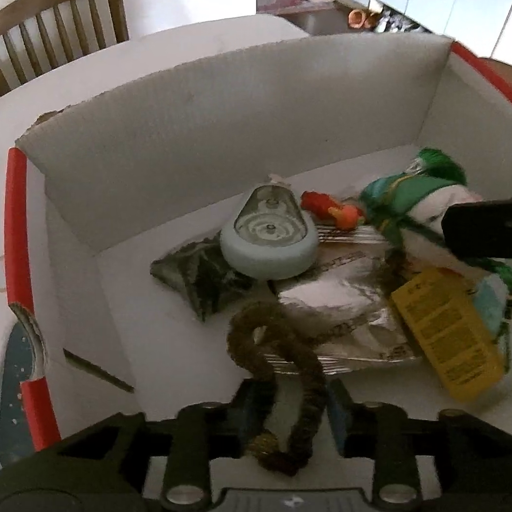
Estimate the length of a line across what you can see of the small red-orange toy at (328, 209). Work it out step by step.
Physical size ≈ 3.5 cm
Endpoints: (301, 198), (359, 222)
Apparent size = √((359 - 301)² + (222 - 198)²) = 63 px
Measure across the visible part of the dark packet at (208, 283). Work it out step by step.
Physical size ≈ 4.0 cm
Endpoints: (180, 247), (226, 307)
Apparent size = √((226 - 180)² + (307 - 247)²) = 76 px
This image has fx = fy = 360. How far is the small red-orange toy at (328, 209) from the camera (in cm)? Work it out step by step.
Depth = focal length × physical size / apparent size = 360 × 3.5 / 63 = 20.0 cm
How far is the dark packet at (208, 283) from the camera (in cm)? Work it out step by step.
Depth = focal length × physical size / apparent size = 360 × 4.0 / 76 = 18.9 cm
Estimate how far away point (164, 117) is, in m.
0.161
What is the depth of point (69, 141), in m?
0.140
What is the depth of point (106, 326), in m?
0.175
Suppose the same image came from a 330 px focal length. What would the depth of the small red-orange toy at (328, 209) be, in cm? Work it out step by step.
Depth = focal length × physical size / apparent size = 330 × 3.5 / 63 = 18.3 cm
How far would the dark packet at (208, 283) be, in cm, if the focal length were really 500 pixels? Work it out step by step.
Depth = focal length × physical size / apparent size = 500 × 4.0 / 76 = 26.3 cm
